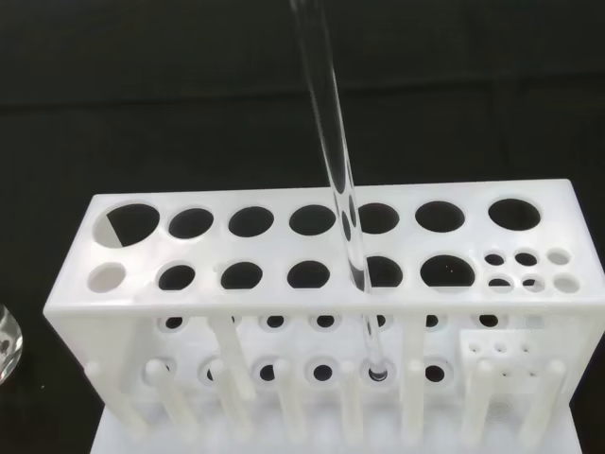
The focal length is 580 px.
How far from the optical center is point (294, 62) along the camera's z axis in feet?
1.686

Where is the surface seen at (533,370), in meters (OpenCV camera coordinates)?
(0.111, 0.069, 0.282)

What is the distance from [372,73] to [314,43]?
1.164 ft

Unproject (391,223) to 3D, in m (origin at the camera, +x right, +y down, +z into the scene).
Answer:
(0.040, -0.002, 0.269)

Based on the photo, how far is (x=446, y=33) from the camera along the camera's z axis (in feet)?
1.706

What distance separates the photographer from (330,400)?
0.947ft

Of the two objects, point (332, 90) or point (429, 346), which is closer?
point (332, 90)

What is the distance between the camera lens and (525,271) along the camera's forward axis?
0.759 feet

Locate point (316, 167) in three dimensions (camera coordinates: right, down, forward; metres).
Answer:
(0.008, -0.043, 0.415)

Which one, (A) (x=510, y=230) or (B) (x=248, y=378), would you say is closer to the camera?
(A) (x=510, y=230)

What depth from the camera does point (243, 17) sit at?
582mm

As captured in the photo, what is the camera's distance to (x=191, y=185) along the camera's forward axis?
0.415 metres

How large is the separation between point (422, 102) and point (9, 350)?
1.088ft

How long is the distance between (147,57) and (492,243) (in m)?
0.413

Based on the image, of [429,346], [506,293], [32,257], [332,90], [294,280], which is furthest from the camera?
[32,257]

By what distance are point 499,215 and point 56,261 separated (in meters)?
0.275

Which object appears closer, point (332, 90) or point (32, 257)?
point (332, 90)

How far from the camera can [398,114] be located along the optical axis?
0.447 metres

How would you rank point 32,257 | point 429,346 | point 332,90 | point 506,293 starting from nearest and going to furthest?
point 332,90 < point 506,293 < point 429,346 < point 32,257

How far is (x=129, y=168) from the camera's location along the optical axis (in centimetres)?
43.5

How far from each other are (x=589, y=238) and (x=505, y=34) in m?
0.326

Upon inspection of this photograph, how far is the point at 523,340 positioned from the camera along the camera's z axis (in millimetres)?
292

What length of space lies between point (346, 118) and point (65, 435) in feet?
0.952
